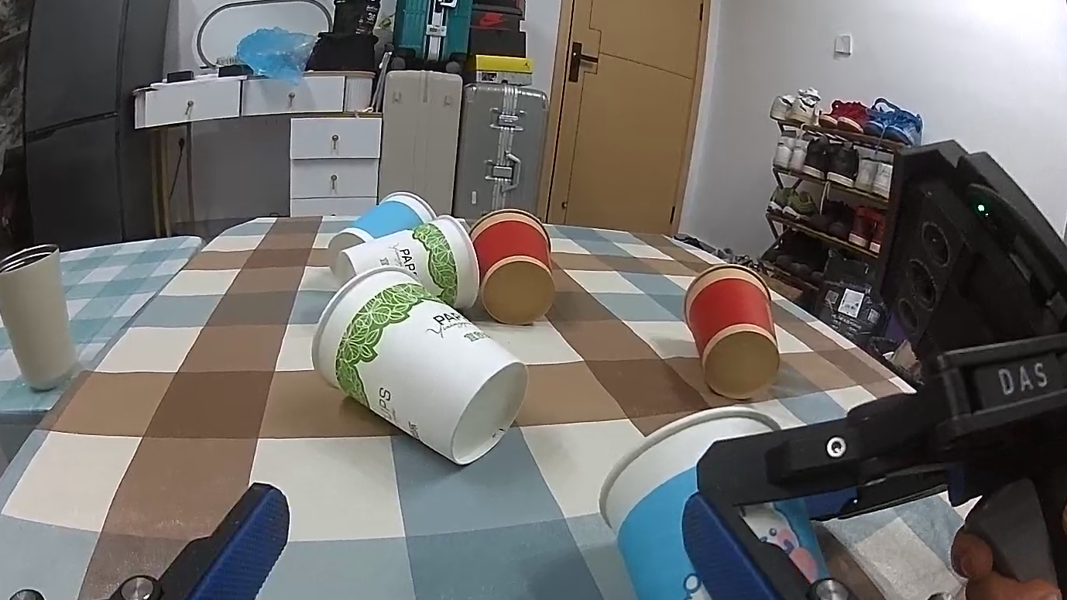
Q1. To get the red cup @ (512, 240) to the white-and-green cup @ (391, 344), which way does it have to go in the frame: down or up? Format: JSON
A1. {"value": "down"}

Q2. In comparison to the red cup @ (512, 240), how is the white-and-green cup @ (391, 344) placed relative to the camera: farther or closer? Format: JSON
A2. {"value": "closer"}

Q3. Would the white-and-green cup @ (391, 344) be narrow enough for fingers opened to 5 centimeters? Format: JSON
A3. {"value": false}

